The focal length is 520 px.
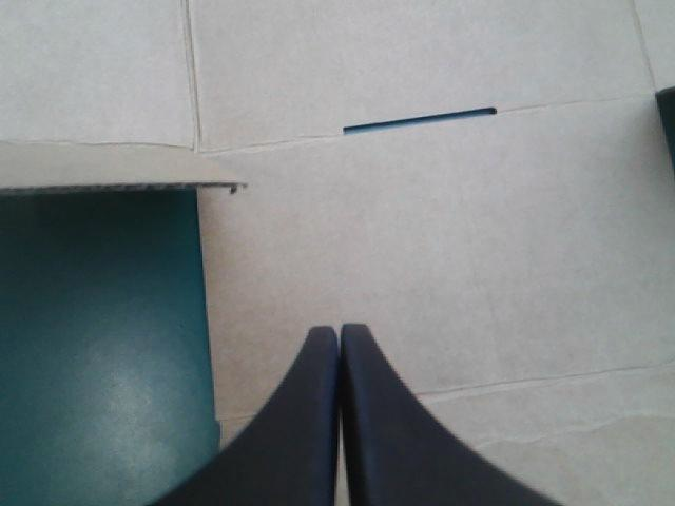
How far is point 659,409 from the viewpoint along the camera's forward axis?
186mm

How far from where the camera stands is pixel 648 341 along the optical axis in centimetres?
19.0

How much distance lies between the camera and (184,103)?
0.698ft

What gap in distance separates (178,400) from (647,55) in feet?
0.734

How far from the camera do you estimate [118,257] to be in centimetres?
20.3

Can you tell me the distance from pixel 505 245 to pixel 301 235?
0.078 m

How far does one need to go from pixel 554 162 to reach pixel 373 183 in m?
0.070

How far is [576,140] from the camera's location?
0.666 ft

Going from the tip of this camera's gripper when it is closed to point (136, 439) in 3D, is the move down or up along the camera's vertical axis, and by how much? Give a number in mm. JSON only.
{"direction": "down", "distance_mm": 46}

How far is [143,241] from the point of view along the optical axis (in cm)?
20.4

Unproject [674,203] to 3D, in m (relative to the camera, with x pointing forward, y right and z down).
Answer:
(0.198, 0.128, -0.009)

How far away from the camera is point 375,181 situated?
0.668 feet

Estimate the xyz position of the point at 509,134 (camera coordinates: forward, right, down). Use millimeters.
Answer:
(205, 69, -36)

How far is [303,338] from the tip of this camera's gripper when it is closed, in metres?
0.077

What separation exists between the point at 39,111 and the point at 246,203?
3.70 inches

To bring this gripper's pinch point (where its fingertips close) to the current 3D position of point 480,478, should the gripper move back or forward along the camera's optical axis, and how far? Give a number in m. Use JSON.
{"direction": "back", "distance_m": 0.057}

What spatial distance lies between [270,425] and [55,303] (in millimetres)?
157

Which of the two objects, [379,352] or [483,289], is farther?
[483,289]

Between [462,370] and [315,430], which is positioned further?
[462,370]

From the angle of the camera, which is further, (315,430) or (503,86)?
(503,86)

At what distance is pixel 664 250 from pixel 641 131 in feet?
0.152

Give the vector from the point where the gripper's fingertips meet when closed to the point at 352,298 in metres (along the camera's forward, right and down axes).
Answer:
(0.077, 0.006, -0.004)

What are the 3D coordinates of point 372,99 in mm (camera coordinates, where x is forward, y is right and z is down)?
(209, 16, -51)

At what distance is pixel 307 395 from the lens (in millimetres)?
86

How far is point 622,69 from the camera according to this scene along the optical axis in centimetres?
20.7
